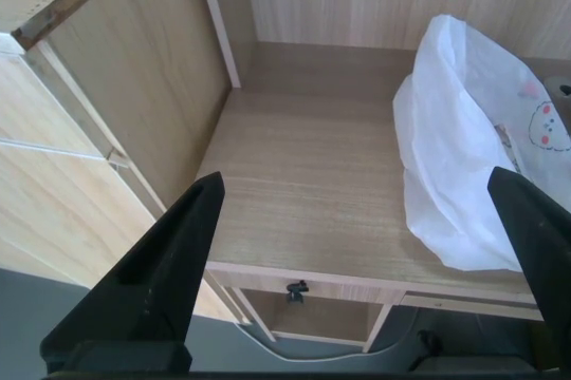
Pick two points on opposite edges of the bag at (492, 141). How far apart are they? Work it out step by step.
Real size ≈ 21.3 cm
Edge pixels: (400, 152), (567, 133)
Apparent size = sqrt((567 - 400)^2 + (152 - 133)^2) = 168 px
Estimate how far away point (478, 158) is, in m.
0.37
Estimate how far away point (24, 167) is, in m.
0.42
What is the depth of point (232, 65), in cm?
54.9
